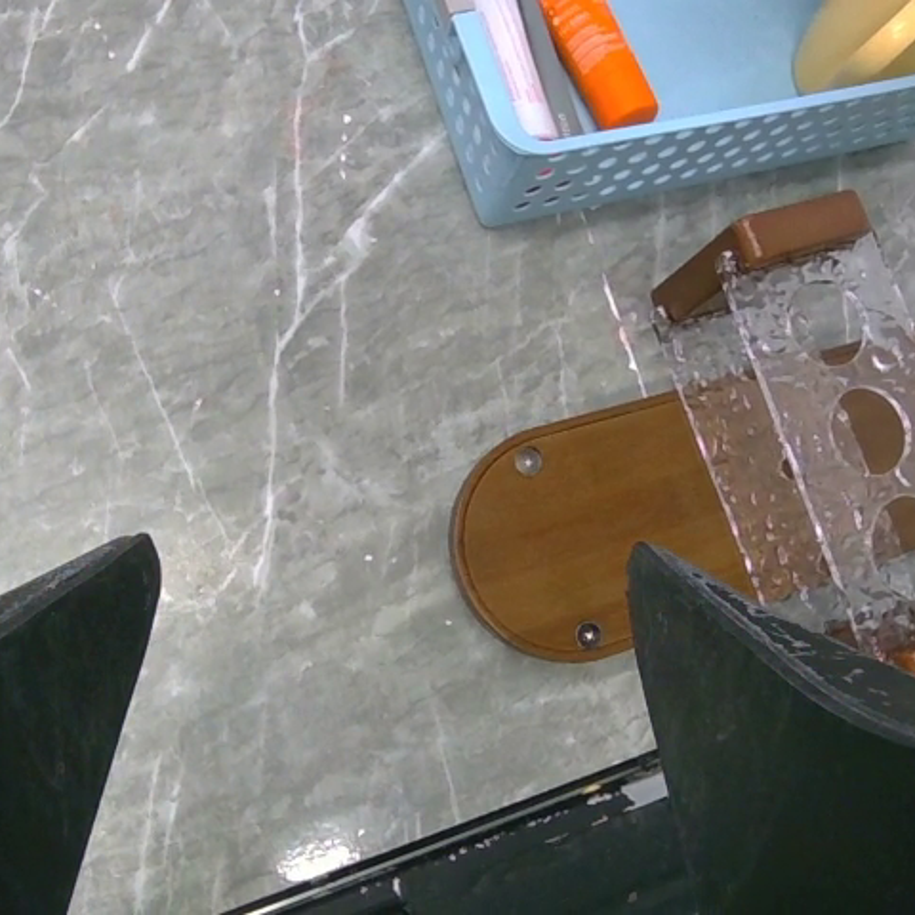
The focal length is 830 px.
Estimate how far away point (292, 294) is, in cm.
37.3
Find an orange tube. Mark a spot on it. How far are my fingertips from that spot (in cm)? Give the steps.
Where the fingertips would meet: pixel (389, 559), depth ≈ 14.9 cm
Orange tube: pixel (589, 39), depth ≈ 39.4 cm
Forward = object depth - fingertip depth = 39.4 - 14.9 = 24.5 cm
Right of the fingertips ≈ 8.6 cm
Down from the fingertips ≈ -22.1 cm
Total distance = √(forward² + right² + down²) = √(24.5² + 8.6² + (-22.1)²) = 34.1 cm
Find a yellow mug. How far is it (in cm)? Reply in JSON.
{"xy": [877, 39], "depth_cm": 34.8}
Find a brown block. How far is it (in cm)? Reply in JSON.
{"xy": [820, 223], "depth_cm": 31.6}
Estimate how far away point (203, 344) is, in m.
0.36
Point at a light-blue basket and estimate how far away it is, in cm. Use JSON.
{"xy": [713, 46], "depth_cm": 43.9}
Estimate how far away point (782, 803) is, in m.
0.09
